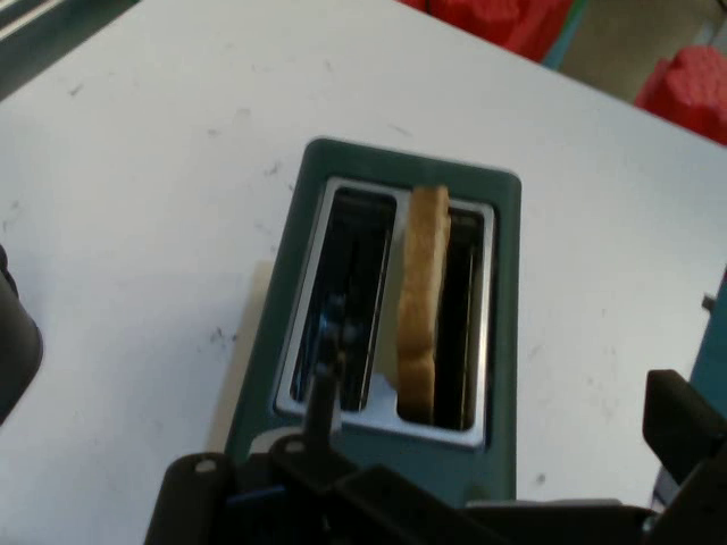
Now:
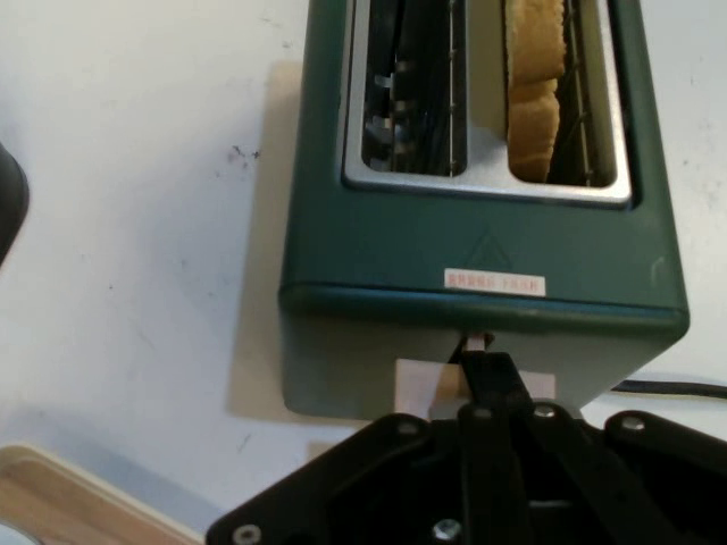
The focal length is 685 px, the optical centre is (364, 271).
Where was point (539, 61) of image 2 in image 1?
[415, 340]
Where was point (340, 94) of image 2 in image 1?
[283, 339]
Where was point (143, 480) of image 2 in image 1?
out of view
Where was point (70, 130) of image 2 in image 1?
[86, 302]
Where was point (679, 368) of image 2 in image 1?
out of view
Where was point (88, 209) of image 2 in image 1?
[87, 371]
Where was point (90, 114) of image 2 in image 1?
[104, 290]
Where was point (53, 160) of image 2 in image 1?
[67, 326]
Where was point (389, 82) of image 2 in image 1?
[341, 302]
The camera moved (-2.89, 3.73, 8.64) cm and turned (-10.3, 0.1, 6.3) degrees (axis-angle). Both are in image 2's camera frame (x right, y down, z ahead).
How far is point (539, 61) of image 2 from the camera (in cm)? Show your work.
Same point in image 1: (415, 340)
Lens distortion: small
Without the rotation = (415, 340) rotated by (10.3, -0.1, -6.3) degrees = (414, 211)
Disparity in y = 211 - 61 = 150 px
Pixels from centre = 211 - 271 = -60 px
Depth = (focal length · move down - pixels from centre · move ahead) / disparity = (685 · 3.73 - (-60) · 8.64) / 150 = (2555.05 - (-518.4)) / 150 = 3073.45 / 150 = 20.5 cm
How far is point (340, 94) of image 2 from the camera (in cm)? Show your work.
Same point in image 1: (283, 339)
Lens distortion: small
Without the rotation = (283, 339) rotated by (10.3, -0.1, -6.3) degrees = (283, 224)
Disparity in y = 224 - 94 = 130 px
Pixels from centre = 224 - 271 = -47 px
Depth = (focal length · move down - pixels from centre · move ahead) / disparity = (685 · 3.73 - (-47) · 8.64) / 130 = (2555.05 - (-406.08)) / 130 = 2961.13 / 130 = 22.8 cm
